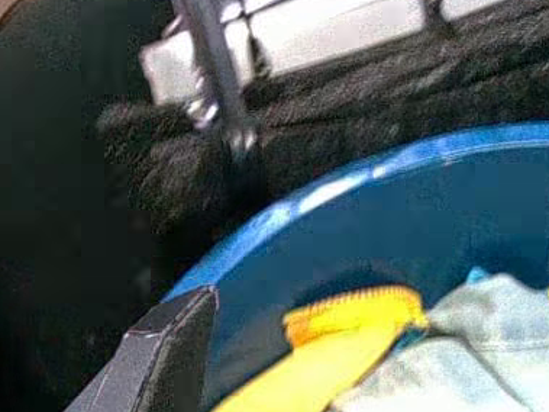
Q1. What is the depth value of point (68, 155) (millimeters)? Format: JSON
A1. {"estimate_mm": 297}

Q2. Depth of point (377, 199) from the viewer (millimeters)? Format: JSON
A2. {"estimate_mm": 240}

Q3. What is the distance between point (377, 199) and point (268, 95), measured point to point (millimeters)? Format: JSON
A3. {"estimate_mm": 62}

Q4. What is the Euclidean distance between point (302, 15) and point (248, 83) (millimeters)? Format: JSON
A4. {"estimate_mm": 39}

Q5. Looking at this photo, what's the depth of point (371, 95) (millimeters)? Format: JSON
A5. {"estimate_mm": 237}

